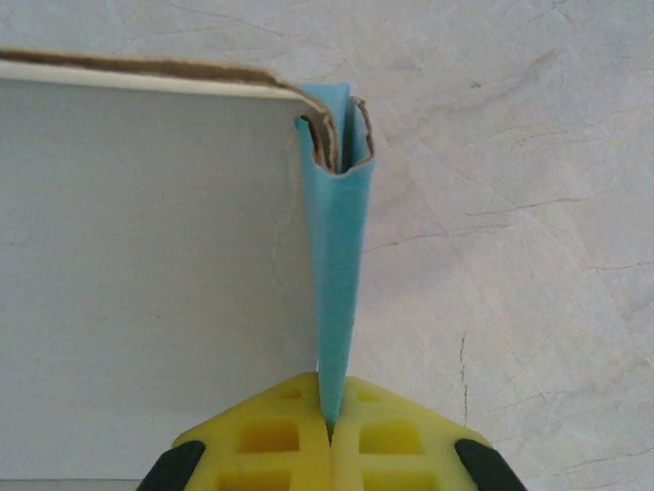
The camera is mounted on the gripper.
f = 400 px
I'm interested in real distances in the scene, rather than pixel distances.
line length the spot at x=77, y=116 to the spot at x=175, y=187: 43 millimeters
range the spot at x=283, y=235 to the spot at x=307, y=270: 16 millimeters
the spot at x=553, y=59 minus the spot at x=43, y=132 depth: 45 millimeters
the spot at x=175, y=187 distance from viewpoint: 150 millimeters
